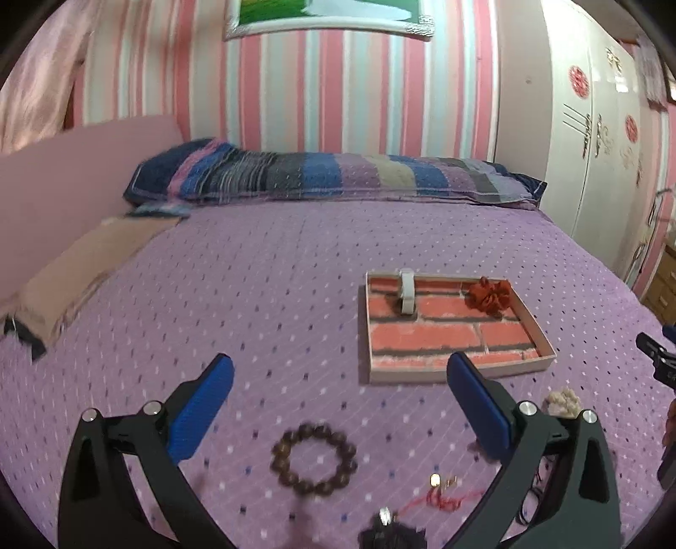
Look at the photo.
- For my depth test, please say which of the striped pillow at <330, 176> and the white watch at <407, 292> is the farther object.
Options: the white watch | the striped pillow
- the striped pillow
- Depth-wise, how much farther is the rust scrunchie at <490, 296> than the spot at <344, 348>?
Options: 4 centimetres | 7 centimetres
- 7 centimetres
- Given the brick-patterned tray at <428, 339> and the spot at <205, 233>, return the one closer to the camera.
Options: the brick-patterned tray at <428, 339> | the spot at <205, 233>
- the brick-patterned tray at <428, 339>
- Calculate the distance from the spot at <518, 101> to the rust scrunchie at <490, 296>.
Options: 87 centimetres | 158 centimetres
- 158 centimetres
